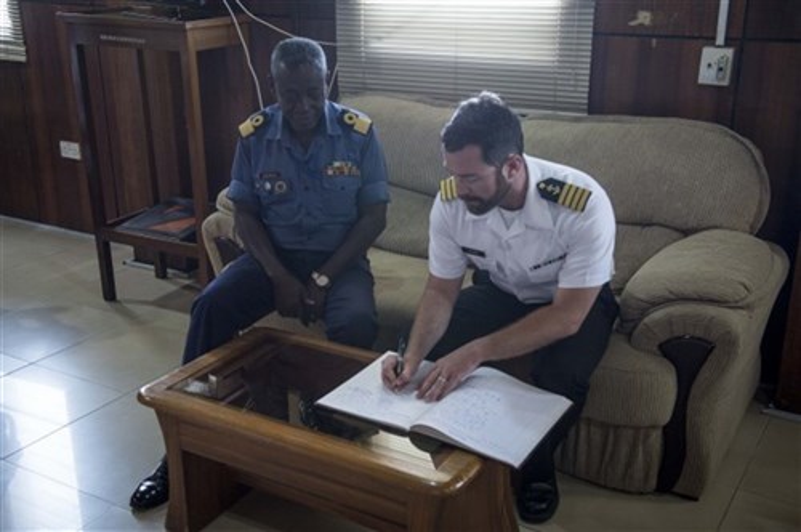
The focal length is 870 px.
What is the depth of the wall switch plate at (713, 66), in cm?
266.2
